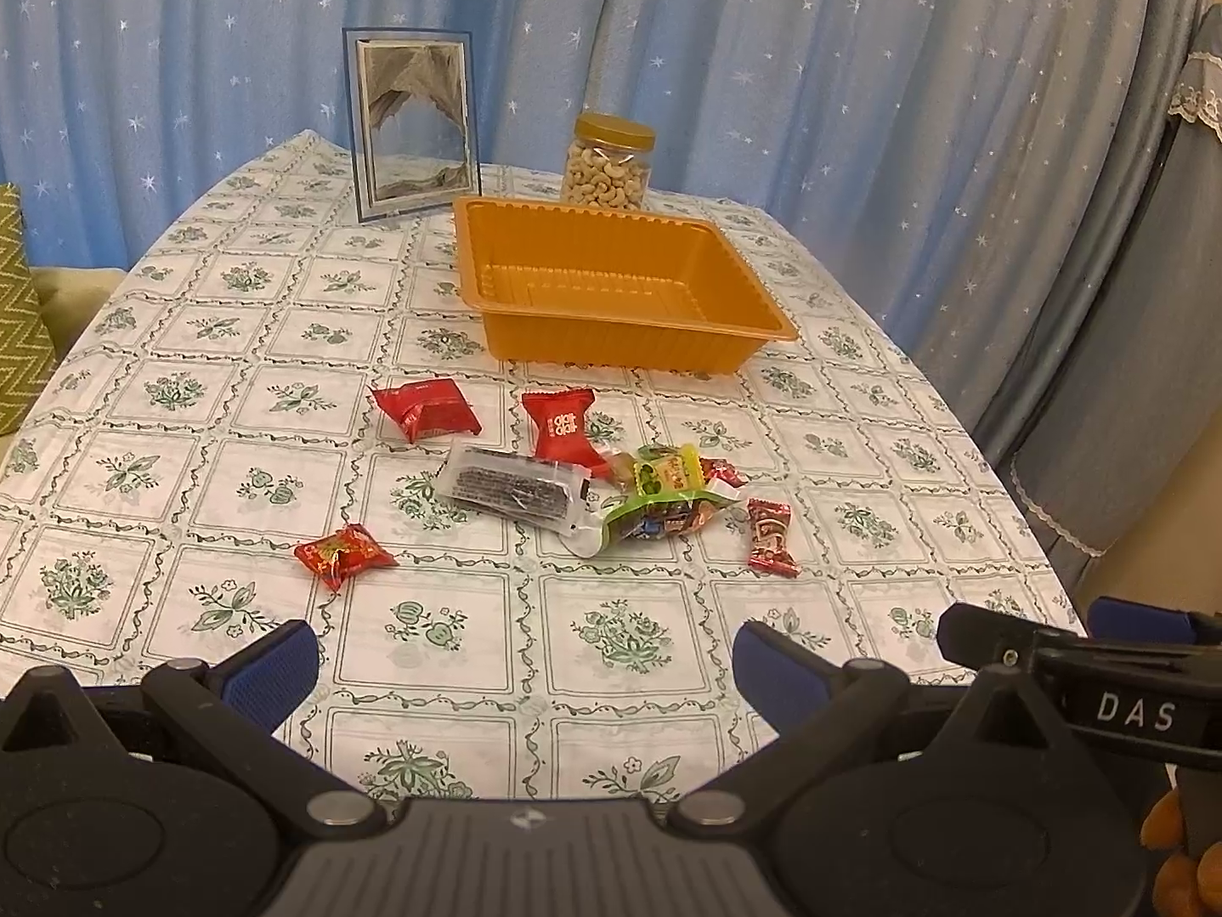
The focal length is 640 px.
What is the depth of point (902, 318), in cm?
119.7
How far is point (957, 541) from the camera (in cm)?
40.8
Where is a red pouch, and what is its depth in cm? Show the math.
Location: (427, 408)
Endpoints: (422, 381), (429, 436)
Apparent span = sqrt((429 - 422)**2 + (436 - 381)**2) = 55 px
Physical span ~ 3.5 cm
Distance from the camera = focal length * physical span / apparent span = 640 * 3.5 / 55 = 40.7 cm
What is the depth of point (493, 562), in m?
0.346
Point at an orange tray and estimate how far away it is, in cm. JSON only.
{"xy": [568, 285], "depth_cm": 59.6}
